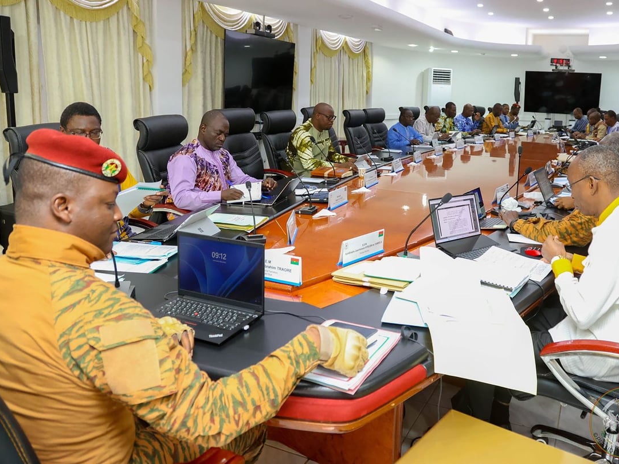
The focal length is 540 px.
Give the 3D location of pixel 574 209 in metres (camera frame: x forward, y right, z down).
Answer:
(2.75, 1.36, -0.12)

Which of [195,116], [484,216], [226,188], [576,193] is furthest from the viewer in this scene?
[195,116]

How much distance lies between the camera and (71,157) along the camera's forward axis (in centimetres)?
90

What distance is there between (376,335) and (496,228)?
4.30 ft

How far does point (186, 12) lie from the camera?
5.41m

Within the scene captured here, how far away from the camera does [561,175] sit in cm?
416

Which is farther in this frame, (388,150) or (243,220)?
(388,150)

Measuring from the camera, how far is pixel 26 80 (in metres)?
4.05

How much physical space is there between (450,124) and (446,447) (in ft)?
27.6

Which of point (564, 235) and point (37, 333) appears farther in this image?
point (564, 235)

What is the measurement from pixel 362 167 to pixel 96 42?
2518mm

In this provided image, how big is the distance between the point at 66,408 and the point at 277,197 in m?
2.00

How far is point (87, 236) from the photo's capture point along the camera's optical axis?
931mm

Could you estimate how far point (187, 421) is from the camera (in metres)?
0.88

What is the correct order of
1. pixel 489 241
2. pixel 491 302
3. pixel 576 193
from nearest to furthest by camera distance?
pixel 491 302
pixel 576 193
pixel 489 241

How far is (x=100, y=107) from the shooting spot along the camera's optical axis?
462 centimetres

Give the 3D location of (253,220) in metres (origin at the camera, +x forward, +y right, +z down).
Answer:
(2.30, -0.24, -0.05)

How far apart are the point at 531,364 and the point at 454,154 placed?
4.38m

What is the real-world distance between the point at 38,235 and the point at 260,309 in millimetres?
587

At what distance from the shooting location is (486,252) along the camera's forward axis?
1950 mm

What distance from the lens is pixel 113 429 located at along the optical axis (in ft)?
3.12

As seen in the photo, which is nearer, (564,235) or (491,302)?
(491,302)

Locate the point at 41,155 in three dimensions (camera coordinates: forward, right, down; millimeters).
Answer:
(900, -441, -126)
